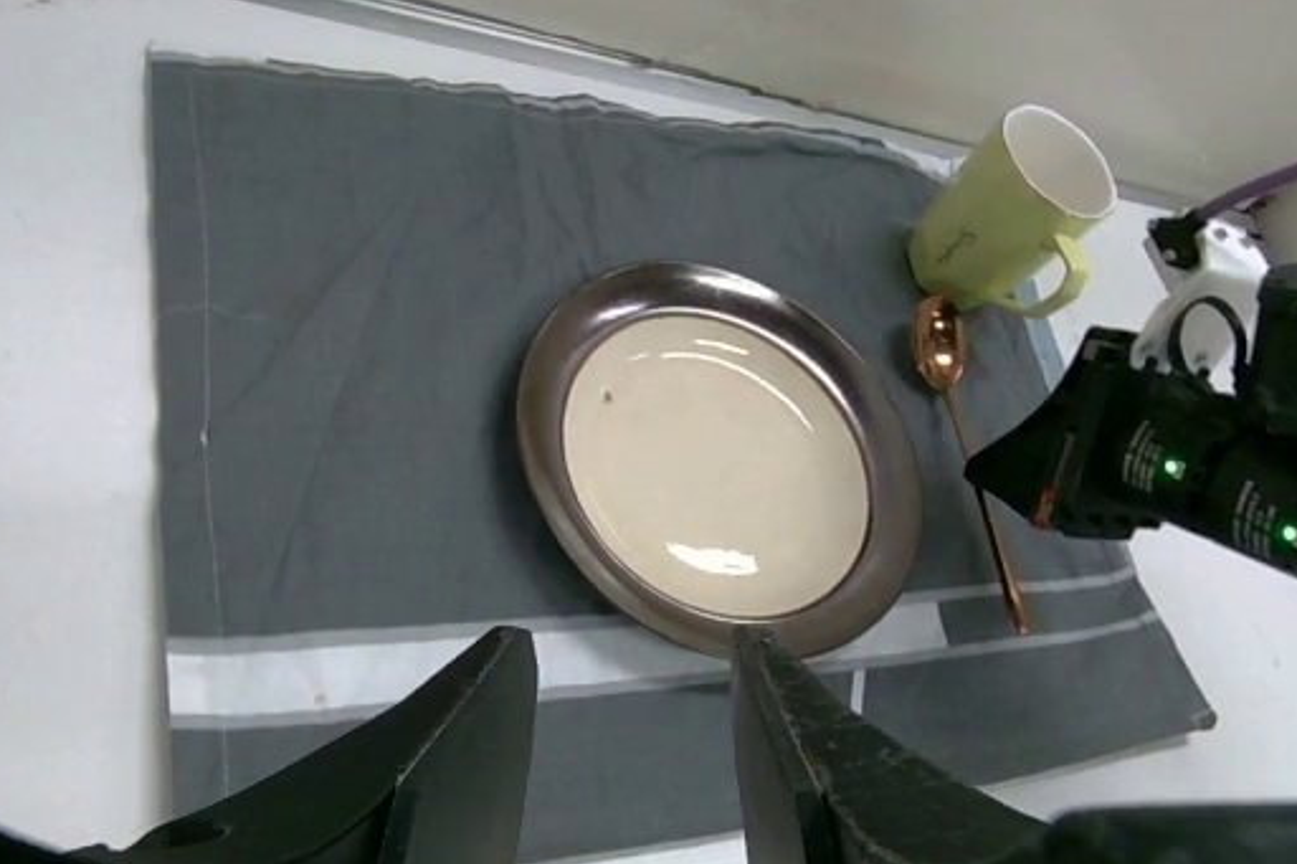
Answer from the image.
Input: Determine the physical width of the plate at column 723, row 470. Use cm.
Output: Looks like 21.9 centimeters.
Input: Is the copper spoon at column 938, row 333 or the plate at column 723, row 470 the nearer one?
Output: That would be the plate.
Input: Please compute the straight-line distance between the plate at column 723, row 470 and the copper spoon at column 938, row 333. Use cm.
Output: Estimated: 18.5 centimeters.
